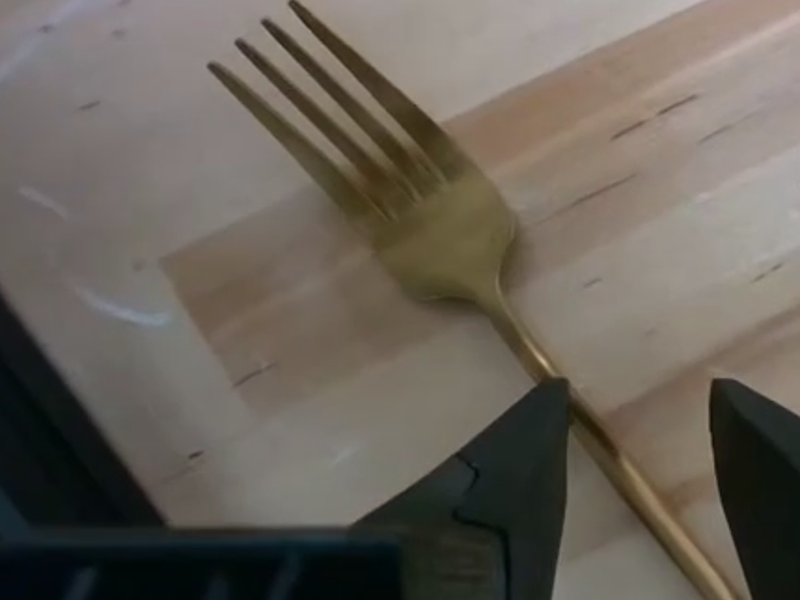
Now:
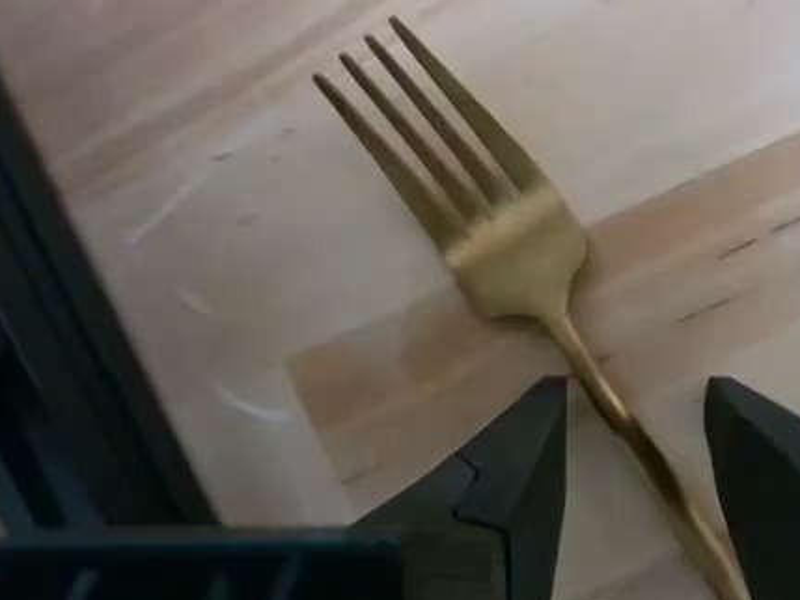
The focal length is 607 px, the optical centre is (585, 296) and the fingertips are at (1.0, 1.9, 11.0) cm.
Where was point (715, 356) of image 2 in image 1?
[609, 238]
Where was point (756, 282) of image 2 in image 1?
[648, 163]
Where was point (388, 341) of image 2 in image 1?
[272, 236]
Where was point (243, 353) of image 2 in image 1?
[105, 253]
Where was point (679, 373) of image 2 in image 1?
[571, 257]
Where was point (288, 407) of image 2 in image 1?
[167, 310]
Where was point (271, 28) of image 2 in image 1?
out of view
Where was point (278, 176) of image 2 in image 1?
[120, 53]
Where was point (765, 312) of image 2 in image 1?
[658, 192]
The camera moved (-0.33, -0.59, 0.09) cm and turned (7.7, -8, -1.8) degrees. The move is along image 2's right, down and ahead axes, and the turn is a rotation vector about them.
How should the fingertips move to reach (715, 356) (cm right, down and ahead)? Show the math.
Same point in image 1: (609, 238)
Lens distortion: small
Corrected for the turn = (609, 238) rotated by (-7.7, 8, 1.8) degrees = (695, 322)
Shift in y = 322 − 356 = -34 px
Pixels from centre = 322 − 296 = 26 px
Depth = (focal length × move down − pixels from centre × move ahead) ÷ shift = (607 × (-0.59) − 26 × 0.09) ÷ (-34) = (-358.13 − 2.34) ÷ (-34) = -360.47 ÷ (-34) = 10.6 cm
Right of the camera = (x − centre x) × depth ÷ focal length = (715 − 585) × 10.6 ÷ 607 = 2.3 cm
Down from the camera = (y − centre y) × depth ÷ focal length = (356 − 296) × 10.6 ÷ 607 = 1.0 cm
Offset = (right, down, depth) − fingertips = (2.3, 1.0, 10.6) − (1.0, 1.9, 11.0) = (1.3, -0.9, -0.4) cm
Would the fingertips close on that exact spot? yes
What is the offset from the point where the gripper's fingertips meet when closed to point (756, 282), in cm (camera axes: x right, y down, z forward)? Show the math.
Same point in image 1: (648, 163)
Lens distortion: small
Corrected for the turn = (648, 163) rotated by (-7.7, 8, 1.8) degrees = (736, 248)
Shift in y = 248 − 282 = -34 px
Pixels from centre = 248 − 296 = -48 px
Depth = (focal length × move down − pixels from centre × move ahead) ÷ shift = (607 × (-0.59) − (-48) × 0.09) ÷ (-34) = (-358.13 − (-4.32)) ÷ (-34) = -353.81 ÷ (-34) = 10.4 cm
Right of the camera = (x − centre x) × depth ÷ focal length = (756 − 585) × 10.4 ÷ 607 = 2.9 cm
Down from the camera = (y − centre y) × depth ÷ focal length = (282 − 296) × 10.4 ÷ 607 = -0.2 cm
Offset = (right, down, depth) − fingertips = (2.9, -0.2, 10.4) − (1.0, 1.9, 11.0) = (1.9, -2.1, -0.6) cm
Would the fingertips close on that exact spot? no
